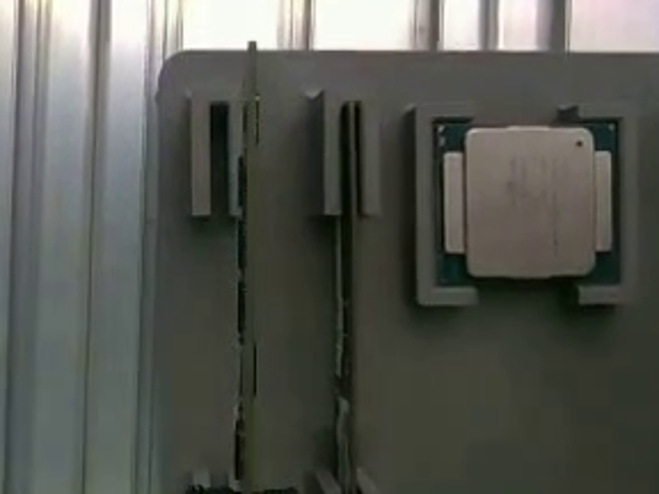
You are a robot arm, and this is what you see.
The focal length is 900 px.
Compare the depth of the spot at pixel column 525, row 35 and the spot at pixel column 218, row 209. Which is farther?
Answer:
the spot at pixel column 525, row 35
Please report the distance between the lens and the ram at column 248, row 248. Answer in cm.
Answer:
~26.3 cm
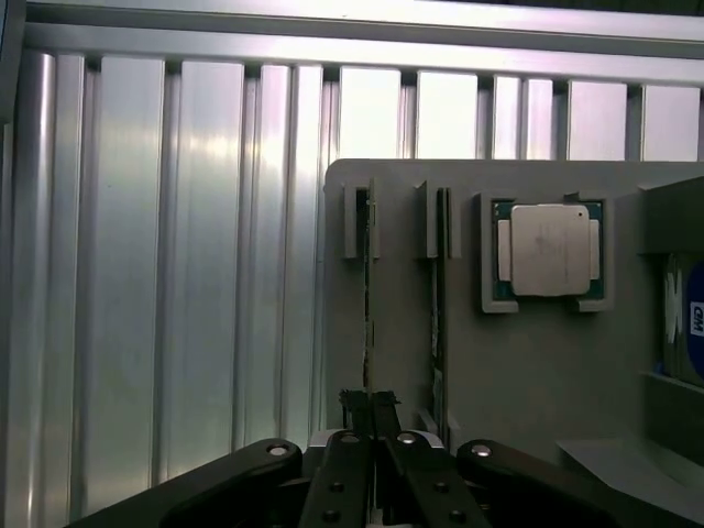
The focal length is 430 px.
Please report the distance between the lens and the grey holder block at column 405, row 330. Answer in cm.
Answer:
~21.0 cm
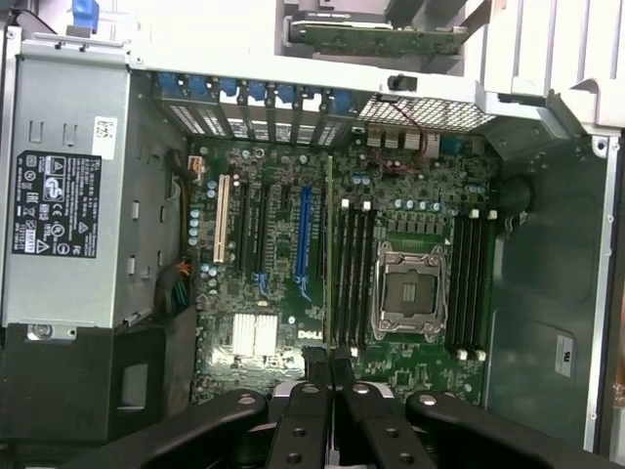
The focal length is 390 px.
Please report the distance between the lens and the spot at pixel column 101, row 405. Answer in cm.
Answer:
~23.9 cm
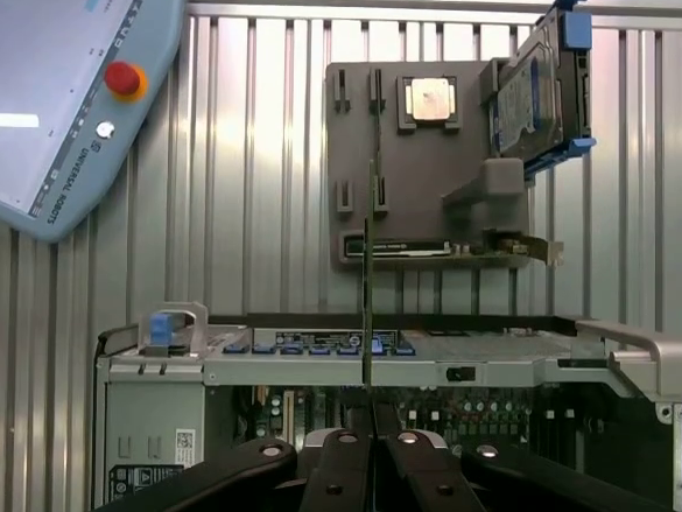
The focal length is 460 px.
Please report the distance between the lens and the teach pendant at column 58, row 90. Answer in cm.
Answer:
~44.5 cm
